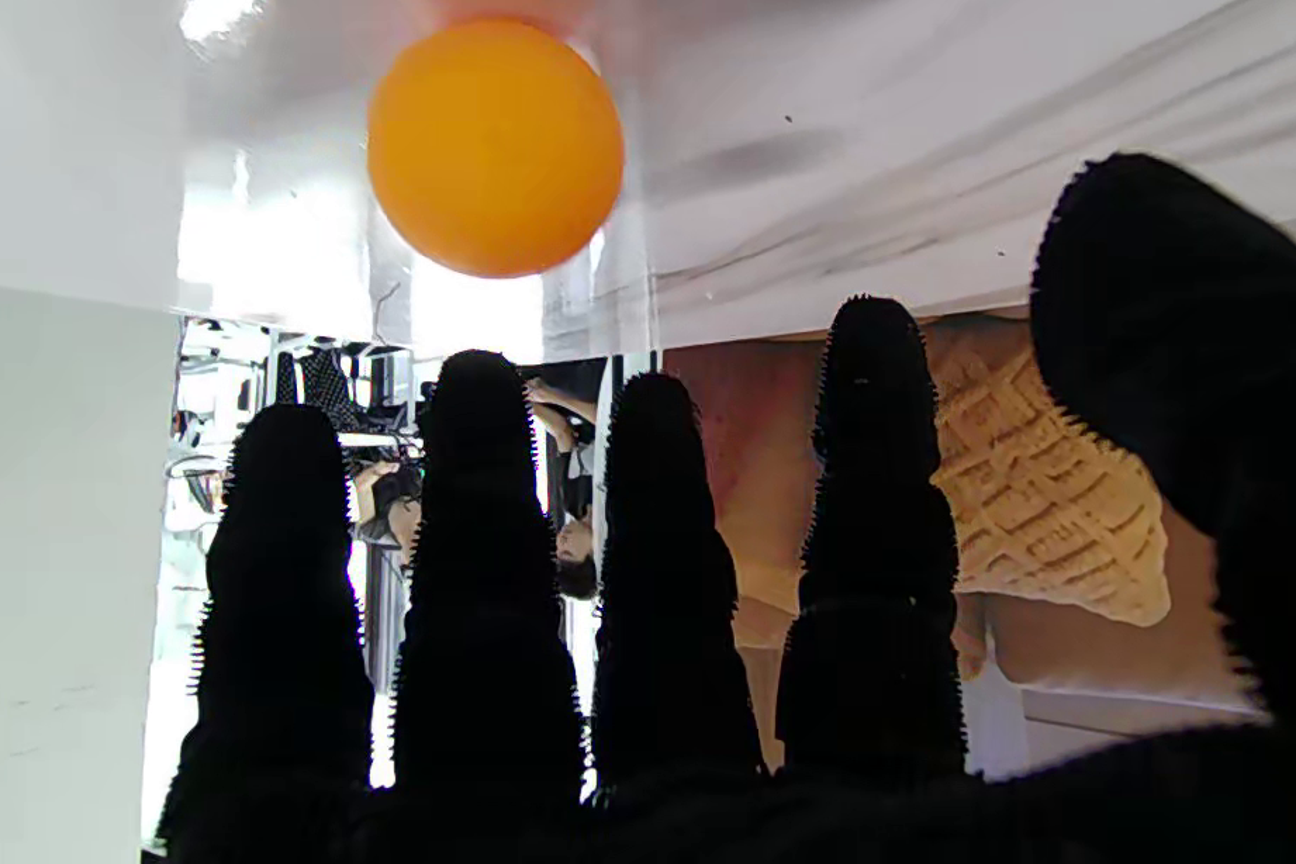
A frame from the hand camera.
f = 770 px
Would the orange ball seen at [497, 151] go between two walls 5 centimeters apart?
yep
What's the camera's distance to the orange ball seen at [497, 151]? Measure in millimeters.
approx. 106 millimeters
